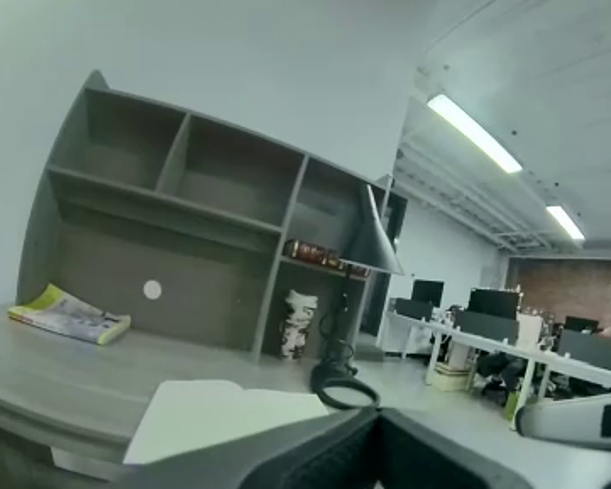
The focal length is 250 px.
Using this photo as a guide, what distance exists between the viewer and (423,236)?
3.903 metres

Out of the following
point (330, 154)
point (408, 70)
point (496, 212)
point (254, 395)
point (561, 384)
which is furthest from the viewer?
point (496, 212)

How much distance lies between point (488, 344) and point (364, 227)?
89.82 inches

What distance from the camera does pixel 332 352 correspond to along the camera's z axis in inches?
24.18

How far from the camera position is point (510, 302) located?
1.916m

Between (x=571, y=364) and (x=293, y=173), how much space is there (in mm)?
2282

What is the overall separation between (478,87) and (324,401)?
2615 millimetres

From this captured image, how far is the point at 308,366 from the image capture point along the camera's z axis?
658 millimetres

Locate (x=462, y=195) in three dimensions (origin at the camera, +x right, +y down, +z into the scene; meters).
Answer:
(2.394, -0.849, 3.486)

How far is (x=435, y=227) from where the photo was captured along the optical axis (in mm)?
3974

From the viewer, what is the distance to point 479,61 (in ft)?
5.064

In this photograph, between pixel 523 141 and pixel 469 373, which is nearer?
pixel 523 141

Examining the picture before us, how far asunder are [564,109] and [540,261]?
3827 mm

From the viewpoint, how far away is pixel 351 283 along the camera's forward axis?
77.4 cm

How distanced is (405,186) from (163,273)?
11.525ft

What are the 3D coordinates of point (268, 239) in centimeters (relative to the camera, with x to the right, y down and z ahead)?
(-10.5, -1.5, 74.7)

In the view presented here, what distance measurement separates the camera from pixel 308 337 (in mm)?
754

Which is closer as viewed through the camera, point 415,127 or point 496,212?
point 415,127

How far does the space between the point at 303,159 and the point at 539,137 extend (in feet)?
9.208

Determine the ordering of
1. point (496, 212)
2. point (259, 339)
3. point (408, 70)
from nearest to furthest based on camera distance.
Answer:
point (259, 339), point (408, 70), point (496, 212)

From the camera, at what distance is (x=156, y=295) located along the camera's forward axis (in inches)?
27.03

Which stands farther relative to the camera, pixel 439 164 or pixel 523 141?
pixel 439 164

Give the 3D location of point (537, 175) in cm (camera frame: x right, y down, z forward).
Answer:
(285.7, -103.1, 239.2)
